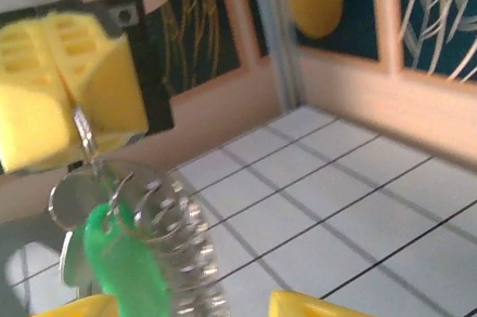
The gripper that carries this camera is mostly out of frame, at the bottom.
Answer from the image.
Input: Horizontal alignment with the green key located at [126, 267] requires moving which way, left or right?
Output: left
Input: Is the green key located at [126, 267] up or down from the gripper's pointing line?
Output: down
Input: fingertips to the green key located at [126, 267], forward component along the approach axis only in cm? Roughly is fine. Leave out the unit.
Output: 5
